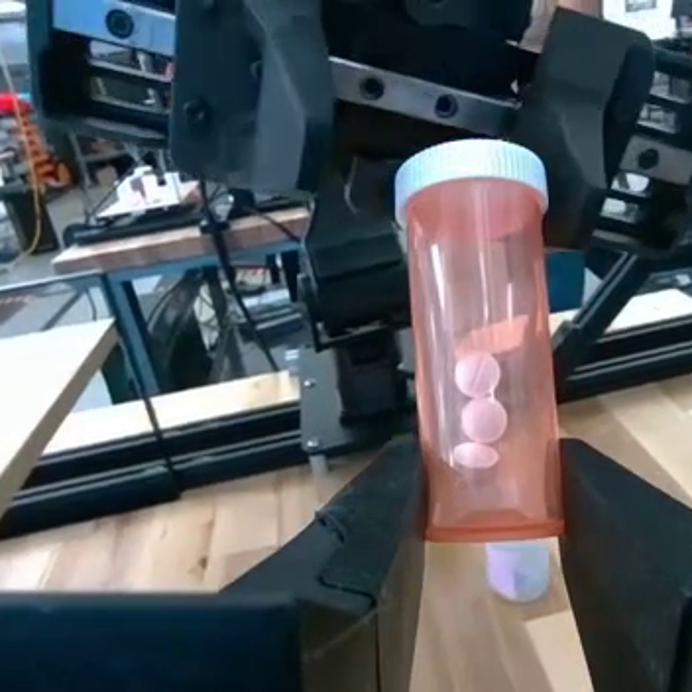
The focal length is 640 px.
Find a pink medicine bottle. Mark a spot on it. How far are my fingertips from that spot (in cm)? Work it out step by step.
Where the fingertips would meet: pixel (501, 470), depth ≈ 11.0 cm
Pink medicine bottle: pixel (470, 185), depth ≈ 10.8 cm
Forward = object depth - fingertip depth = 10.8 - 11.0 = -0.2 cm
Right of the fingertips ≈ -0.5 cm
Down from the fingertips ≈ -4.8 cm
Total distance = √(forward² + right² + down²) = √((-0.2)² + (-0.5)² + (-4.8)²) = 4.8 cm
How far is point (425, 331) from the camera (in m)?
0.11
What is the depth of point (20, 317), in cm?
355.1
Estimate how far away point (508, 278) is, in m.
0.10
